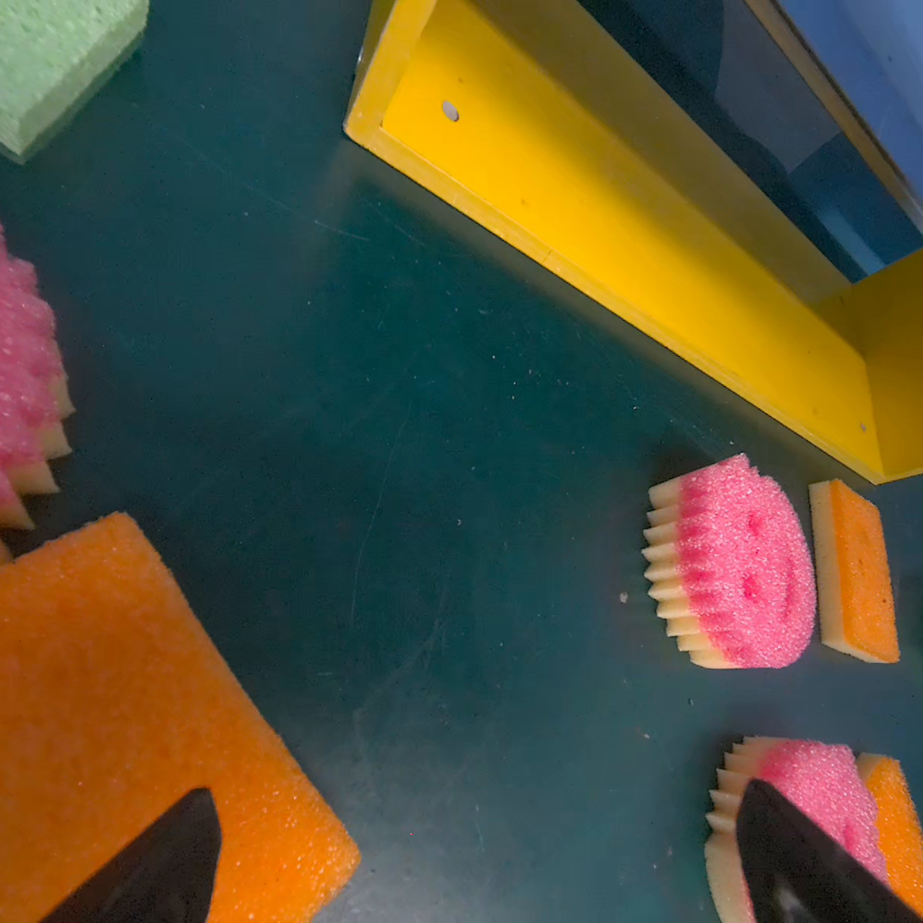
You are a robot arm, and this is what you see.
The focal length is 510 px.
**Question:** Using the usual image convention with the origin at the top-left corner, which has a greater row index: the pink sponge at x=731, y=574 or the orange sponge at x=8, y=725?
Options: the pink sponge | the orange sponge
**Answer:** the orange sponge

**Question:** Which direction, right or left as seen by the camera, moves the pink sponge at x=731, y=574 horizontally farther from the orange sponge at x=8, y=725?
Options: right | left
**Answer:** right

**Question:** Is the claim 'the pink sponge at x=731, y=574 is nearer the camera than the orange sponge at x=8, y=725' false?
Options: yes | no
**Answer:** yes

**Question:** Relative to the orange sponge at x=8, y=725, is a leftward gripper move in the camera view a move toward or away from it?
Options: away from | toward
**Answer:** toward

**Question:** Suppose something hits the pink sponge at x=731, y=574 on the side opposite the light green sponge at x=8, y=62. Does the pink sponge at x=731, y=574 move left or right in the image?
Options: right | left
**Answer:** left

